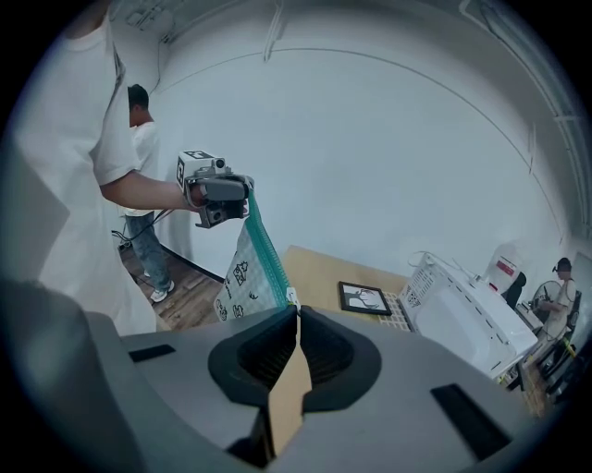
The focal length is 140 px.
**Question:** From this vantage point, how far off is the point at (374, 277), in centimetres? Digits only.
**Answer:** 70.9

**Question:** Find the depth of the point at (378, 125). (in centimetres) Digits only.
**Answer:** 63.3

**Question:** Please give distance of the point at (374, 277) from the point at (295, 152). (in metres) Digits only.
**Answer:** 0.887

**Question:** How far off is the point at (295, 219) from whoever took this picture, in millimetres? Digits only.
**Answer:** 955

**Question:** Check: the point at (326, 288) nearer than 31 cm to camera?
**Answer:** no

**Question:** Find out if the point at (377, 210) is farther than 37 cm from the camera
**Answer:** yes

